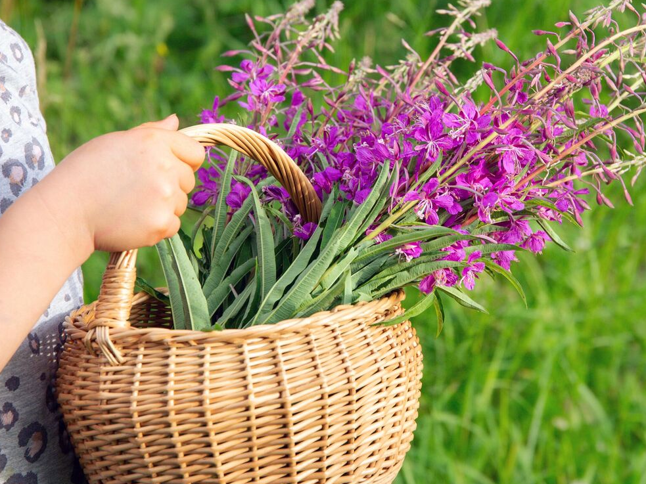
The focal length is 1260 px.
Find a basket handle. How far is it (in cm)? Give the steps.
Location: (206, 136)
Edges: (89, 324), (280, 148)
Span in the image = √((280 - 89)² + (324 - 148)²) = 260 px
Real span ≈ 16.7 cm
Distance = focal length × real span / span in the image = 1260 × 16.7 / 260 = 80.9 cm
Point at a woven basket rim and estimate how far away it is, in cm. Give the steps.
Location: (227, 334)
Edges: (66, 332), (404, 297)
Span in the image = √((404 - 66)² + (332 - 297)²) = 340 px
Real span ≈ 20.9 cm
Distance = focal length × real span / span in the image = 1260 × 20.9 / 340 = 77.5 cm
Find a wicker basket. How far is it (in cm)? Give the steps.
Location: (235, 396)
Edges: (60, 403), (416, 393)
Span in the image = √((416 - 60)² + (403 - 393)²) = 356 px
Real span ≈ 21.9 cm
Distance = focal length × real span / span in the image = 1260 × 21.9 / 356 = 77.5 cm
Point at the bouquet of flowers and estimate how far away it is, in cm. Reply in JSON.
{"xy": [416, 159], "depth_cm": 85.5}
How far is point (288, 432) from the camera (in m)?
0.763
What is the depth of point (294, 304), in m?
0.810
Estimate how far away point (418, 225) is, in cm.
83.4
